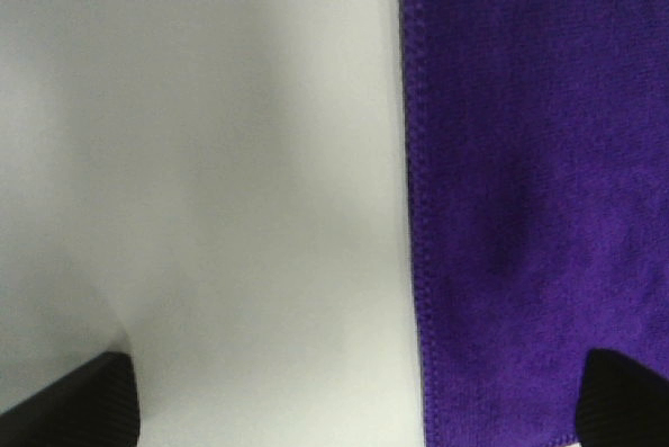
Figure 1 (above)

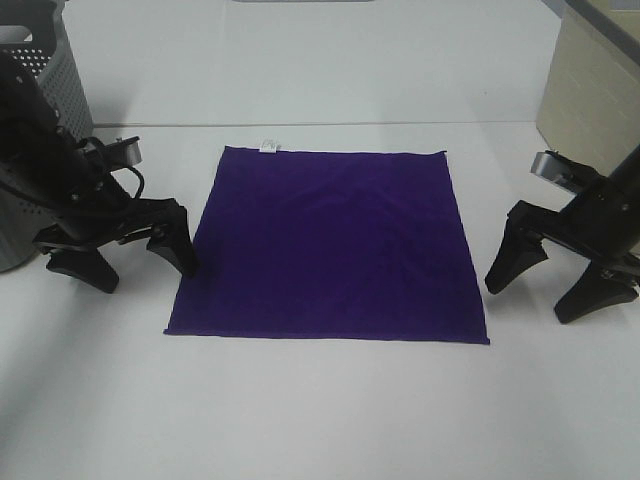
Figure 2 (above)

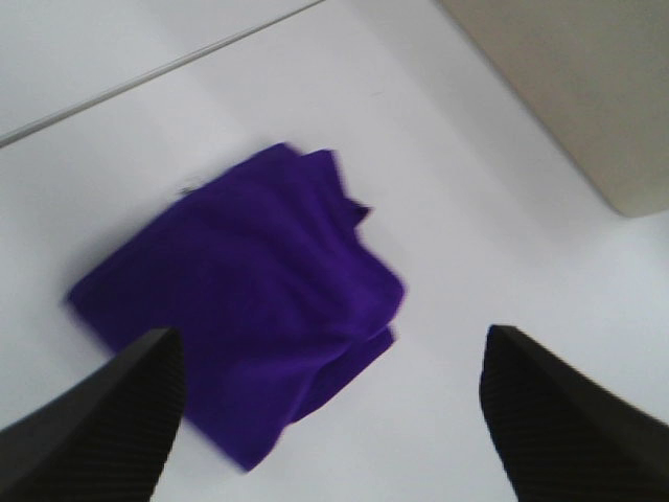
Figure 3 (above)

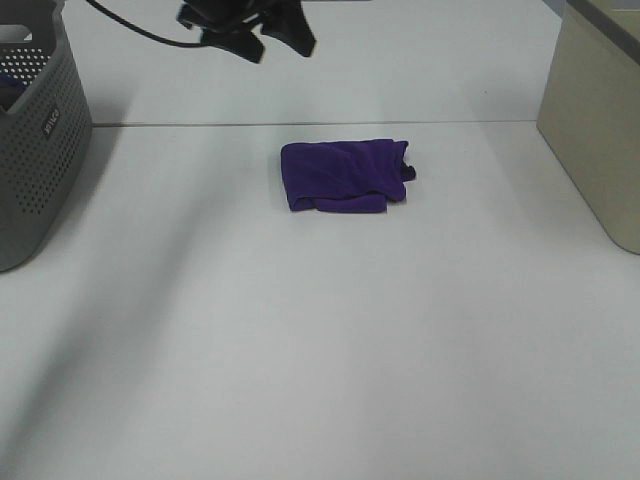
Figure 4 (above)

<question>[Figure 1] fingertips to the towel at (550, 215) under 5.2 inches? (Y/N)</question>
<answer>Y</answer>
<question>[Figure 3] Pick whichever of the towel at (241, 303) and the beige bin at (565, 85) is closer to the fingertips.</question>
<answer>Nearer: the towel</answer>
